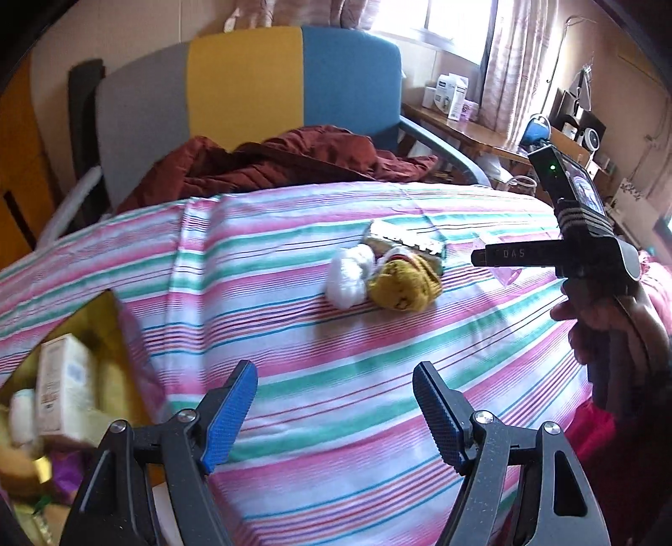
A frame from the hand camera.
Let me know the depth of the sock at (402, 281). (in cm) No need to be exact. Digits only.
22
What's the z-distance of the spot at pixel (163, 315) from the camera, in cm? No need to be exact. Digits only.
22
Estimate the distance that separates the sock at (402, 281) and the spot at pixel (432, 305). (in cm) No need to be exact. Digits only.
7
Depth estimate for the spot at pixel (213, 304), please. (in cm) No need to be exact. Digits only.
24
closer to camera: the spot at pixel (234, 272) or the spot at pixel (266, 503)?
spot at pixel (266, 503)
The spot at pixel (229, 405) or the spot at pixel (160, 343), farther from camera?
spot at pixel (160, 343)
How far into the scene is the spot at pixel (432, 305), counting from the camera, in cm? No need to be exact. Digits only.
27
